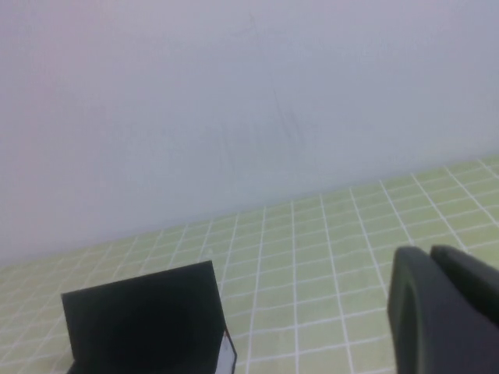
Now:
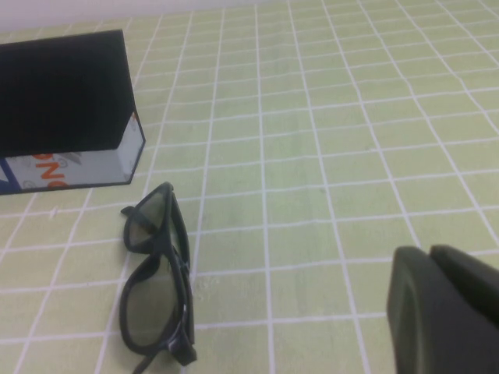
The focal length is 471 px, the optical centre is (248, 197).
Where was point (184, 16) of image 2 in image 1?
[258, 214]
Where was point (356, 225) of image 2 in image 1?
out of view
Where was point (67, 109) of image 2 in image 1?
[168, 339]
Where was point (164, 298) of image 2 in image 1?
out of view
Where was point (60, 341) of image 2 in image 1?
out of view
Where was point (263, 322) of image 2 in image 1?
out of view
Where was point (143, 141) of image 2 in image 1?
[235, 356]
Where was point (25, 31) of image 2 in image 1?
[123, 242]
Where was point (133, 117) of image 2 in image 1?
[225, 336]
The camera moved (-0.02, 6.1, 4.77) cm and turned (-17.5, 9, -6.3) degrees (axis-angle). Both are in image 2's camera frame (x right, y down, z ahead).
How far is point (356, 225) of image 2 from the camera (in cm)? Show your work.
Match in image 1: out of view, so can't triangulate
Depth by eye ≈ 34.8 cm
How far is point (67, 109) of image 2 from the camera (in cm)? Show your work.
Match in image 1: (168, 339)
Lens distortion: small
With the camera's turn undone = (168, 339) rotated by (17.5, -9, 6.3) degrees = (86, 180)
Parallax in y = 180 − 109 = 71 px
Pixels from centre = 180 − 197 = -17 px
Depth = (focal length × move down − pixels from centre × move ahead) / parallax = (471 × 6.1 − (-17) × 4.77) / 71 = (2873.1 − (-81.09)) / 71 = 2954.19 / 71 = 41.6 cm
